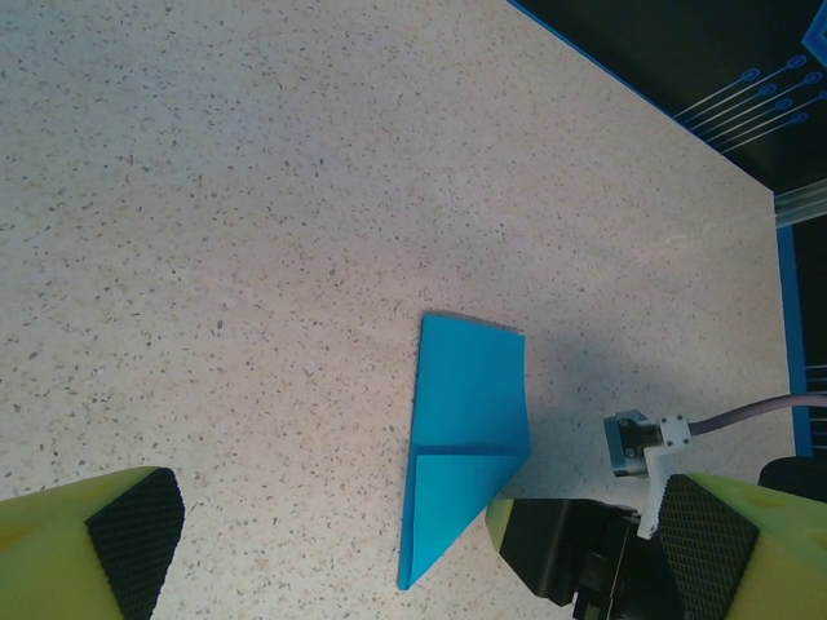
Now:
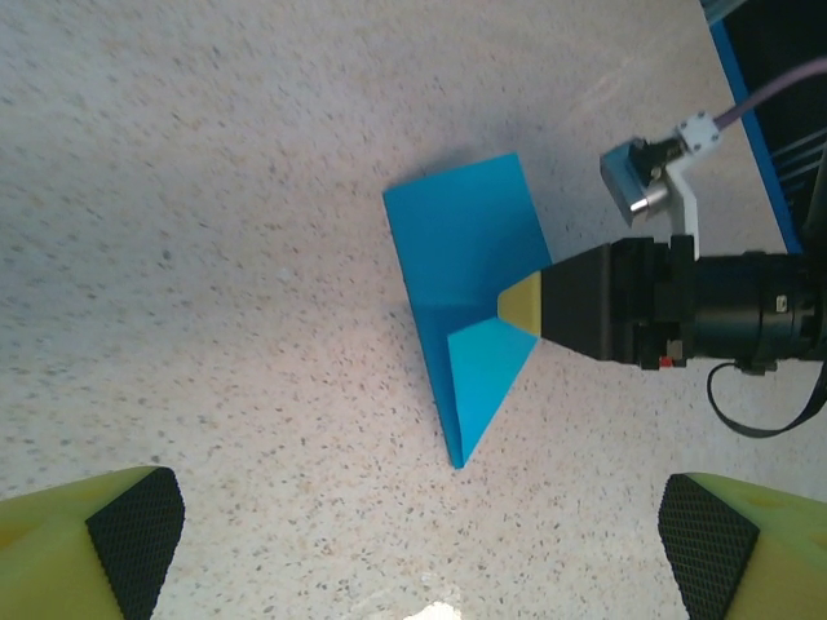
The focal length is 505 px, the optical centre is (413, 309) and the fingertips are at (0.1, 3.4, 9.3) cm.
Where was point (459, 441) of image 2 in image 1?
[410, 565]
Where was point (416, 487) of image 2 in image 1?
[359, 595]
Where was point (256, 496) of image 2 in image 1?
[217, 559]
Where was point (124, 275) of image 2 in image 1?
[180, 333]
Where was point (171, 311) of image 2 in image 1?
[206, 374]
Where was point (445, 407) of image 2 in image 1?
[406, 529]
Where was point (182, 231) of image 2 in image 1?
[240, 307]
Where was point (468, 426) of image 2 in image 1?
[424, 554]
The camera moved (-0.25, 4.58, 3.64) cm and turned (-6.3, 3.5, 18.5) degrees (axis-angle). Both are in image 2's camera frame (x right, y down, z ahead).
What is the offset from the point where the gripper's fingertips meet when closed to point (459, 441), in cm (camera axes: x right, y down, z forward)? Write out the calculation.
Match in image 1: (410, 565)
Lens distortion: small
Without the rotation = (410, 565) rotated by (6.3, -3.5, -18.5) degrees = (449, 492)
Parallax in y = 492 - 441 = 51 px
Pixels from centre = 492 - 309 = 183 px
Depth = (focal length × move down - pixels from centre × move ahead) / parallax = (505 × 4.58 - 183 × 3.64) / 51 = (2312.9 - 666.12) / 51 = 1646.78 / 51 = 32.3 cm
Right of the camera = (x - centre x) × depth / focal length = (459 - 413) × 32.3 / 505 = 2.9 cm
Down from the camera = (y - centre y) × depth / focal length = (441 - 309) × 32.3 / 505 = 8.4 cm
From the fingertips = (right, down, depth) - fingertips = (2.9, 8.4, 32.3) - (0.1, 3.4, 9.3) = (2.8, 5.0, 23.0) cm
Between the fingers? no
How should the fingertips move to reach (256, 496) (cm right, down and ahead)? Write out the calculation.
Match in image 1: (217, 559)
Lens distortion: small
Without the rotation = (217, 559) rotated by (6.3, -3.5, -18.5) degrees = (271, 550)
Parallax in y = 550 - 496 = 54 px
Pixels from centre = 550 - 309 = 241 px
Depth = (focal length × move down - pixels from centre × move ahead) / parallax = (505 × 4.58 - 241 × 3.64) / 54 = (2312.9 - 877.24) / 54 = 1435.66 / 54 = 26.6 cm
Right of the camera = (x - centre x) × depth / focal length = (256 - 413) × 26.6 / 505 = -8.3 cm
Down from the camera = (y - centre y) × depth / focal length = (496 - 309) × 26.6 / 505 = 9.8 cm
From the fingertips = (right, down, depth) - fingertips = (-8.3, 9.8, 26.6) - (0.1, 3.4, 9.3) = (-8.4, 6.4, 17.3) cm
Between the fingers? no
